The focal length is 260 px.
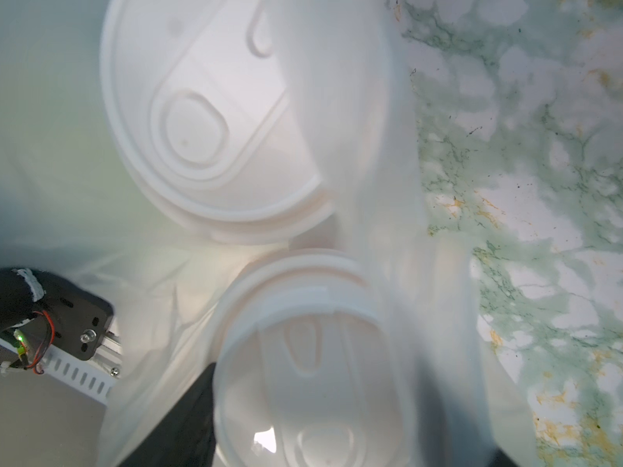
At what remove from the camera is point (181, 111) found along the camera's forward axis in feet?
0.242

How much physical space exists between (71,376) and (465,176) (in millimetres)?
465

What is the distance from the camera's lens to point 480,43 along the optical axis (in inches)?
8.89

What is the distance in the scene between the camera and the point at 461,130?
240 millimetres

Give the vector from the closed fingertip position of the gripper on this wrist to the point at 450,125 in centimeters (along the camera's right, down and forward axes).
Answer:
(12.8, -14.1, 14.3)

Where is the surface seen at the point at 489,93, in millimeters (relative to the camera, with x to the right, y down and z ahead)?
(157, -116, 234)

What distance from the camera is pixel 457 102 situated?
0.235 meters

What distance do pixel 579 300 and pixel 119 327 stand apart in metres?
0.481

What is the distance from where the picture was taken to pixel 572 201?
252 mm

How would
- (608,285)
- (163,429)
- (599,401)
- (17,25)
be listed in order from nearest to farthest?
(163,429)
(17,25)
(608,285)
(599,401)

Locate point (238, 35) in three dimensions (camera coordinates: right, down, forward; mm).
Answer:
(-22, -56, 77)

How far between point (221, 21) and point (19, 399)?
45.1 cm

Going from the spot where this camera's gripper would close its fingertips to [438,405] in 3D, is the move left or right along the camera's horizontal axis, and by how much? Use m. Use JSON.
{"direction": "right", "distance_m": 0.038}

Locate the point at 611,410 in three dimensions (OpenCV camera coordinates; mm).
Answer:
(330, 183, 299)

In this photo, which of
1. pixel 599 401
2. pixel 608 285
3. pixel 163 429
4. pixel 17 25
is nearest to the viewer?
pixel 163 429

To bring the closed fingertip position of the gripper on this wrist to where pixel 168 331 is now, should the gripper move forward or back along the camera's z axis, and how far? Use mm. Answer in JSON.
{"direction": "forward", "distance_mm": 185}

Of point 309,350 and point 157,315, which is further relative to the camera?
point 157,315

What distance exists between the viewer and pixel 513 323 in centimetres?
27.8

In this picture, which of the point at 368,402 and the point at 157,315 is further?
the point at 157,315

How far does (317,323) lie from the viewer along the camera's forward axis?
3.21 inches

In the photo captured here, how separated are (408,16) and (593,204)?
23.8 centimetres

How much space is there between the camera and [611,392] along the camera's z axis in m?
0.294

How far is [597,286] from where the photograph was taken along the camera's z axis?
0.270m

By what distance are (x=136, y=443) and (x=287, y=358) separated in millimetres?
353

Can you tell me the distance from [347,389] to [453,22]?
10.95 inches

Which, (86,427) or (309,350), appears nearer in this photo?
(309,350)

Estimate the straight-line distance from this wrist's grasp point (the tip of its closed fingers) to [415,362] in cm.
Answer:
23.0
